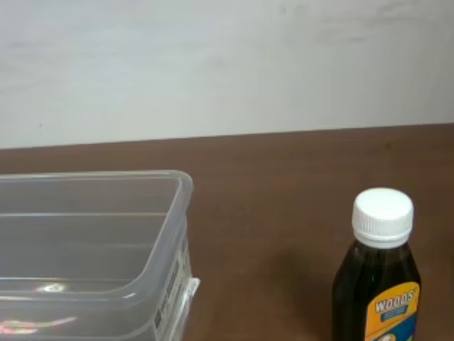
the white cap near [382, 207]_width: 2.9 centimeters
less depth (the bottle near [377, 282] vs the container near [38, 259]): the bottle
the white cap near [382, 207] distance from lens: 24.3 centimeters
